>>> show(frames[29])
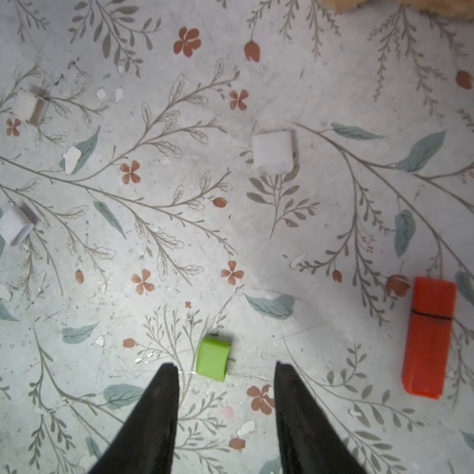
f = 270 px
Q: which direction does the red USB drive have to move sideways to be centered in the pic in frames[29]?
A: left
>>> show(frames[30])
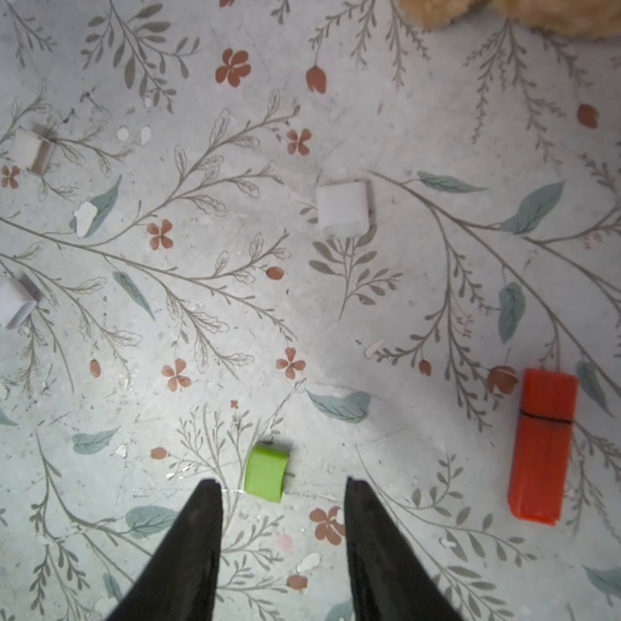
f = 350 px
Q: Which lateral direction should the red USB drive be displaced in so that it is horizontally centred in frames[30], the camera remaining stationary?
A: left
